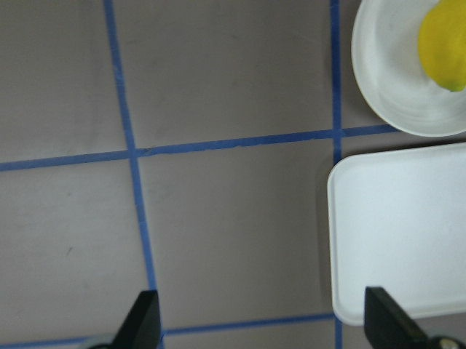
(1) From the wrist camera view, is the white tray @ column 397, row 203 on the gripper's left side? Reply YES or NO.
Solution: NO
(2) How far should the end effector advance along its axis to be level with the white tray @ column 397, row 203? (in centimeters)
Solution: 25.7 cm
